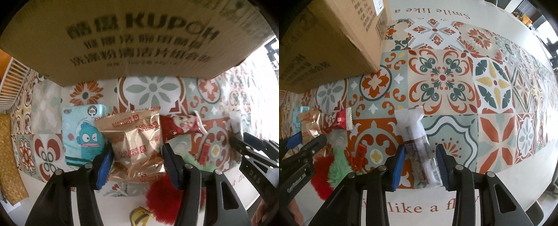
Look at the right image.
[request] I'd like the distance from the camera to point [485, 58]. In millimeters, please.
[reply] Approximately 136 mm.
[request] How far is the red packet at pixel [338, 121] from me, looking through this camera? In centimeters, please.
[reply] The depth is 10.9 cm.
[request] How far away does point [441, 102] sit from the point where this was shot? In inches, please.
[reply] Close to 5.2 in.
